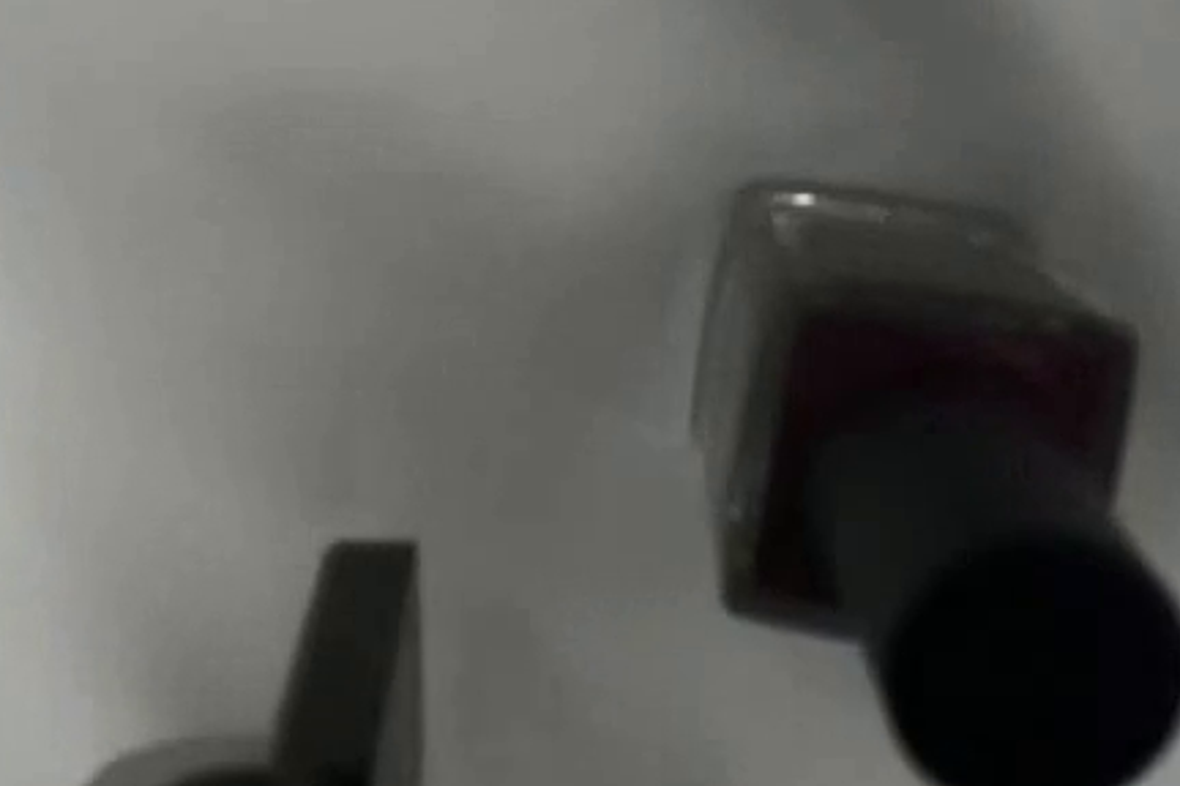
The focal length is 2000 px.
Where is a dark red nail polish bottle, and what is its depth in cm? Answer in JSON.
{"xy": [930, 353], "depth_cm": 13.7}
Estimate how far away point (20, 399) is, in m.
0.19
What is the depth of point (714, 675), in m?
0.19
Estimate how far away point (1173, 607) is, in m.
0.11
